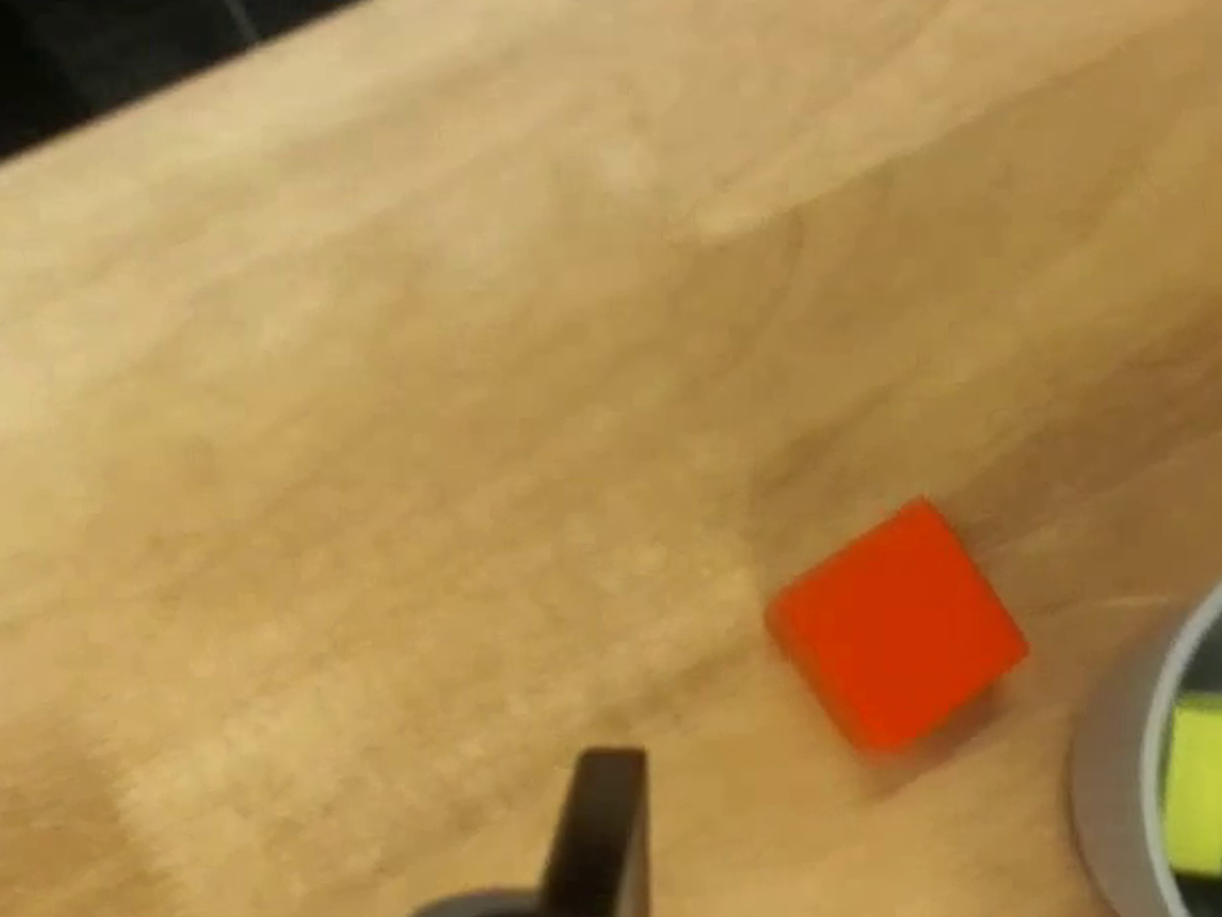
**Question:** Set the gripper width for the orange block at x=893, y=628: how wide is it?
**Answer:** 3.5 cm

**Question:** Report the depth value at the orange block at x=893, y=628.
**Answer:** 25.1 cm

